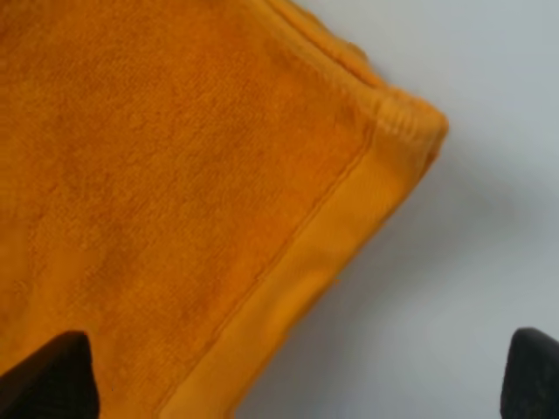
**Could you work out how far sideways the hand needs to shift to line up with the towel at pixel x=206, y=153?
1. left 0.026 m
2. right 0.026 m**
1

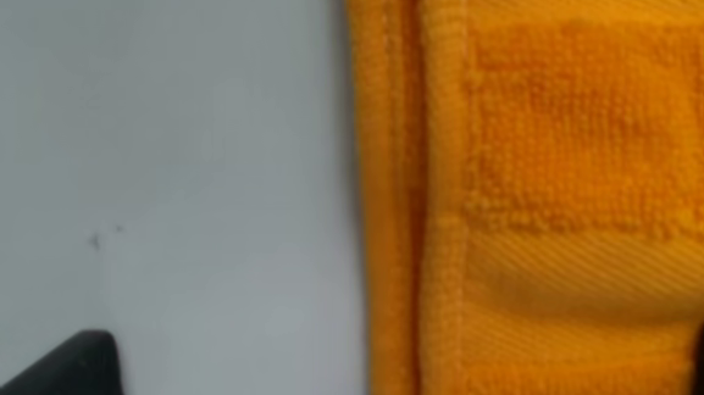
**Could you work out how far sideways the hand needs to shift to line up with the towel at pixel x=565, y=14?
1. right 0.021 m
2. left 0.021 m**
1

